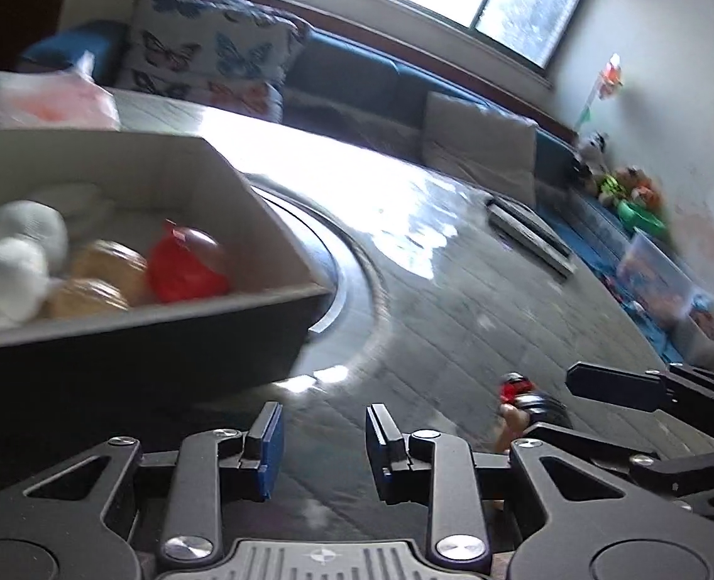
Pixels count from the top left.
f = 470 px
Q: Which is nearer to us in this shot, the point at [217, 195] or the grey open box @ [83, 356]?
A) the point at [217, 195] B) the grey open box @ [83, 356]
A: B)
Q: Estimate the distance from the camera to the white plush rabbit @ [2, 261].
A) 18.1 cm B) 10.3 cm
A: A)
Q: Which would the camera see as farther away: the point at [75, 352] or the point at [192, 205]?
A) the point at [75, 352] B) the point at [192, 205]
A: B)
